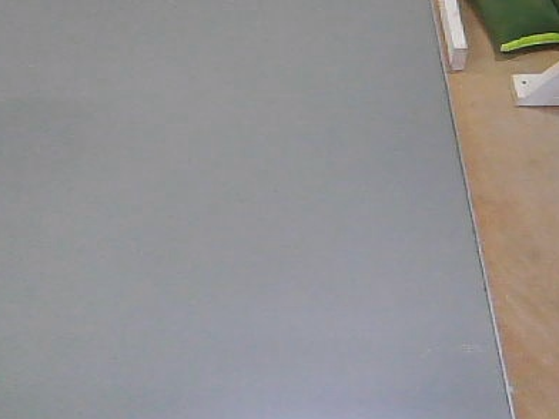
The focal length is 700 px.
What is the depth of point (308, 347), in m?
1.342
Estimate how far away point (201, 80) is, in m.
1.795
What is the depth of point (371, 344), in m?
1.339
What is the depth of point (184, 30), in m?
1.911
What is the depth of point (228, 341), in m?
1.339
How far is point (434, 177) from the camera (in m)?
1.583
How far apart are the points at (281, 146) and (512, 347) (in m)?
0.671
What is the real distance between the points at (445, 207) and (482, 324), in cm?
26.7
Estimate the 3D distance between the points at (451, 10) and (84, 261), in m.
1.086
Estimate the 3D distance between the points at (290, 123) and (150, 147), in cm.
33.6
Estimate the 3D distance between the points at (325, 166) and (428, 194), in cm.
24.1
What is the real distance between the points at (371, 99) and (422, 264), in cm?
48.0
